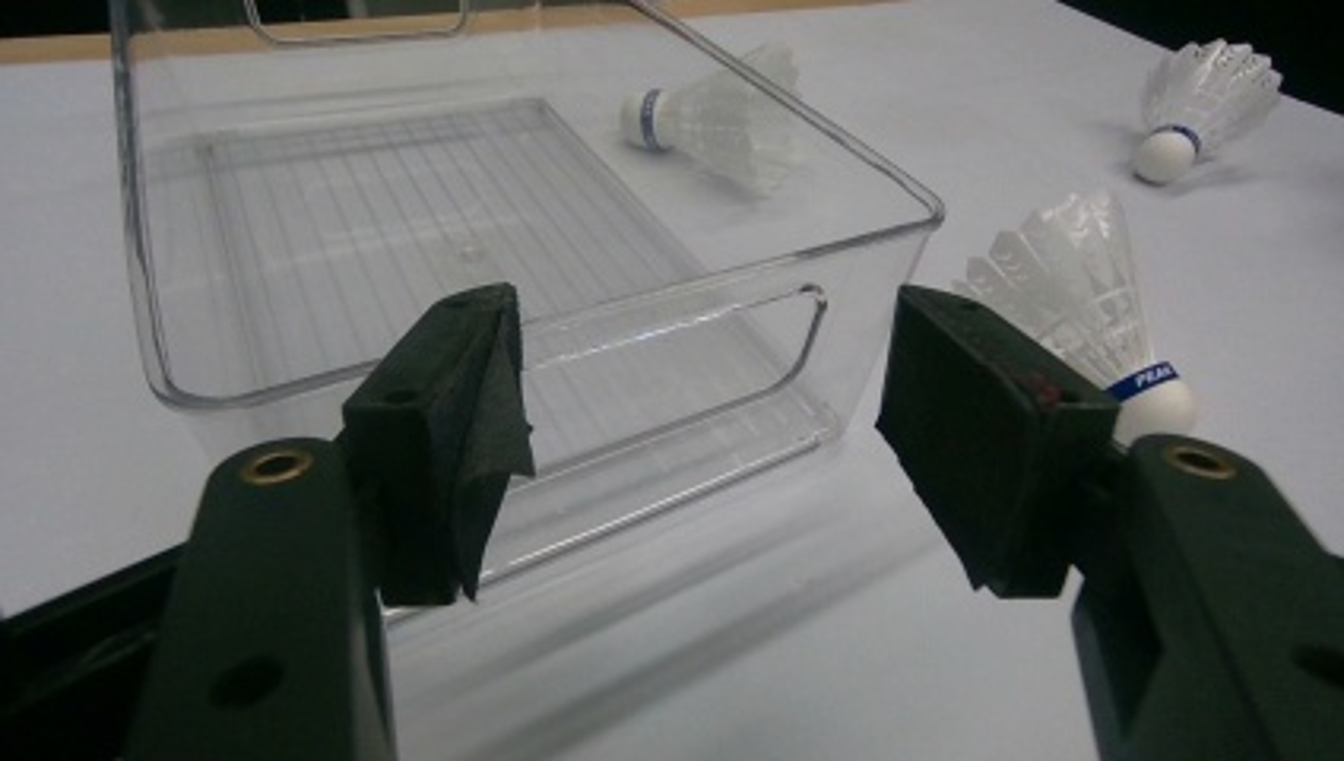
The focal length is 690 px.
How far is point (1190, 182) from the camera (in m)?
0.378
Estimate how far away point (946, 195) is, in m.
0.336
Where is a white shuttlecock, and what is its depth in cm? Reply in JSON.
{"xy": [1212, 93], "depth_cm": 36.0}
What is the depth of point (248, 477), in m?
0.071
